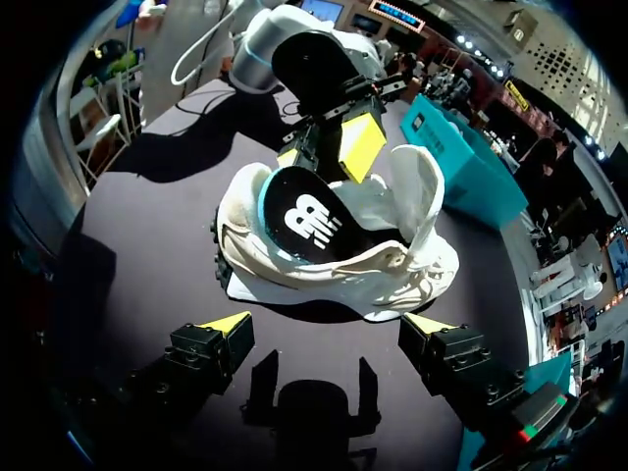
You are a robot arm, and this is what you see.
### Say which is more distant from the camera: the surface at column 492, row 211 or the surface at column 314, row 391.
Looks like the surface at column 492, row 211.

### Find the distance between the surface at column 202, row 187 and the surface at column 444, row 276. [millimeters] No need to be exact.
I'd say 326 millimetres.

### nearer the camera? the surface at column 172, row 235 or the surface at column 202, row 187
Going with the surface at column 172, row 235.

### Verify: the surface at column 367, row 276 has smaller depth from the camera than the surface at column 444, row 276. Return a boolean.
True

### Tell me how far it is between the surface at column 492, row 211 and the surface at column 172, row 235. [millimeters] No need to be exact.
About 639 millimetres apart.

### In this picture, how far from the camera is the surface at column 306, row 129? [millimeters] No need to be exact.
Approximately 171 millimetres.

